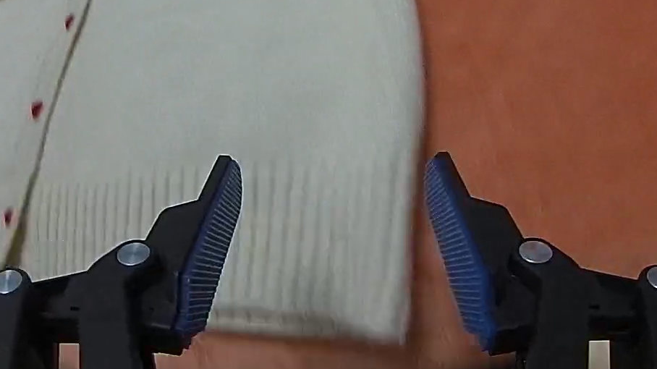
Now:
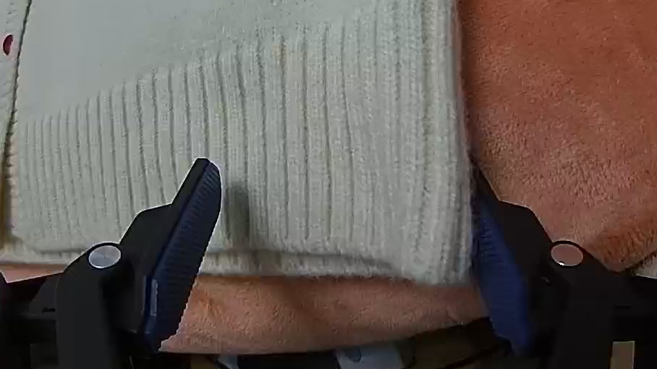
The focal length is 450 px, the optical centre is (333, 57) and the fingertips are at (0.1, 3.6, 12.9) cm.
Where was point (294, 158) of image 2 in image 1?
[290, 249]
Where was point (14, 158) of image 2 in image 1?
[33, 211]
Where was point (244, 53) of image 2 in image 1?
[260, 173]
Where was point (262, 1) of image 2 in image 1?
[274, 134]
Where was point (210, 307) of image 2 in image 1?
[199, 355]
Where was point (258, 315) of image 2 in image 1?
[238, 364]
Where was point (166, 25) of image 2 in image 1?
[192, 134]
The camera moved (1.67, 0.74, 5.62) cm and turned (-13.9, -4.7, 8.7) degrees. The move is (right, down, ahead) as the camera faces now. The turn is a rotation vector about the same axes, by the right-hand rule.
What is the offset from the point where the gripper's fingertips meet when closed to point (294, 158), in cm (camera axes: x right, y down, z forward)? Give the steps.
In image 1: (290, 249)
Lens distortion: noticeable, but triangulation still works here
With the camera's turn undone = (290, 249) rotated by (13.9, 4.7, -8.7) degrees = (348, 131)
Parallax in x = 348 - 294 = 54 px
Pixels from centre = 348 - 333 = 15 px
Depth = (focal length * move right - pixels from centre * move ahead) / parallax = (450 * 1.67 - 15 * 5.62) / 54 = (751.5 - 84.3) / 54 = 667.2 / 54 = 12.4 cm
Right of the camera = (x - centre x) * depth / focal length = (294 - 333) * 12.4 / 450 = -1.1 cm
Down from the camera = (y - centre y) * depth / focal length = (158 - 57) * 12.4 / 450 = 2.8 cm
Offset = (right, down, depth) - fingertips = (-1.1, 2.8, 12.4) - (0.1, 3.6, 12.9) = (-1.2, -0.8, -0.5) cm
Between the fingers? yes
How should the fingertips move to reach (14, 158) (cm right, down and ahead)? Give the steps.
In image 1: (33, 211)
Lens distortion: too large to triangulate
Estimated depth ≈ 18.8 cm
Right of the camera ≈ -16.8 cm
Down from the camera ≈ 5.4 cm
Offset = (right, down, depth) - fingertips = (-16.8, 5.4, 18.8) - (0.1, 3.6, 12.9) = (-16.9, 1.8, 5.9) cm
Between the fingers? no
